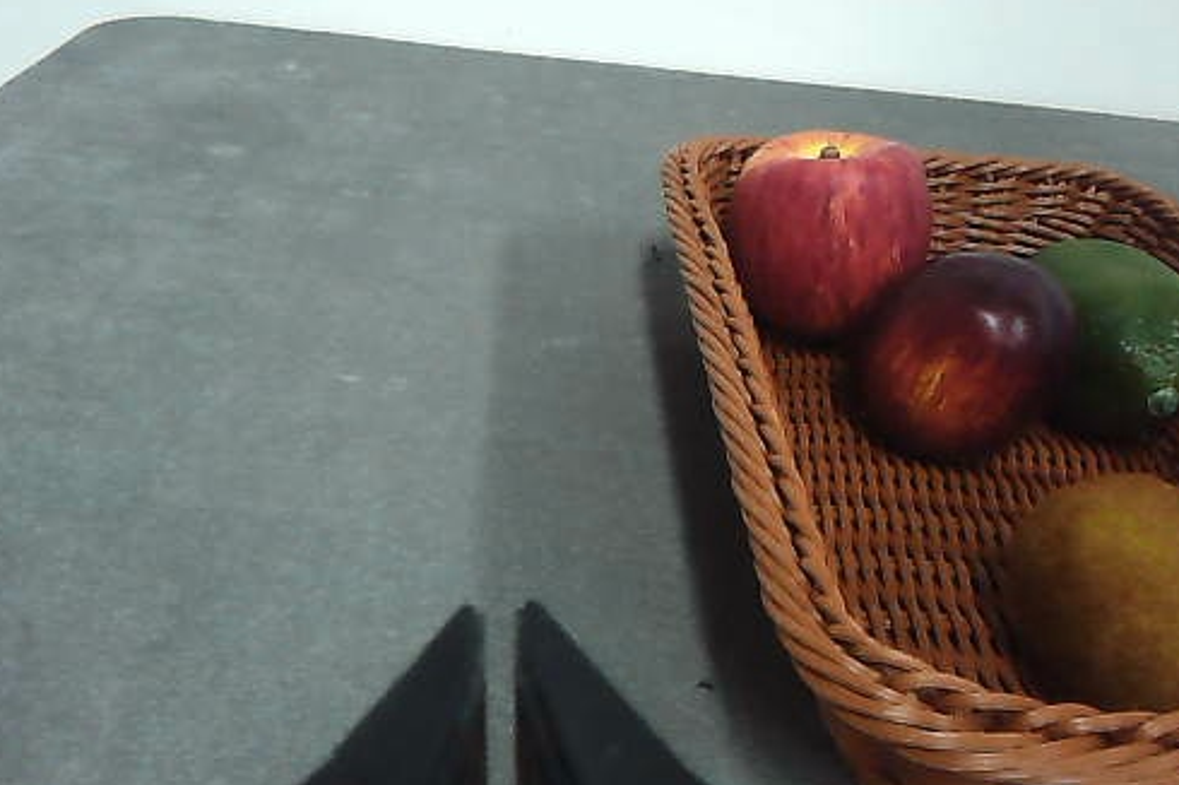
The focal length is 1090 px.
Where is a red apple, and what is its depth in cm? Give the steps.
Location: (828, 222)
Endpoints: (827, 131), (827, 338)
Apparent span = 338 - 131 = 207 px
Real span ≈ 7.5 cm
Depth = focal length × real span / apparent span = 1090 × 7.5 / 207 = 39.5 cm
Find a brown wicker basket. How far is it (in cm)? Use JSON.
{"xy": [877, 542], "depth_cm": 31.2}
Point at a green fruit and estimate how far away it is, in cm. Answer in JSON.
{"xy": [1144, 347], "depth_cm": 33.5}
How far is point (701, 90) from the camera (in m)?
0.686
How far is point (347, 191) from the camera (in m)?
0.508
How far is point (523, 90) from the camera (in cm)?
65.6
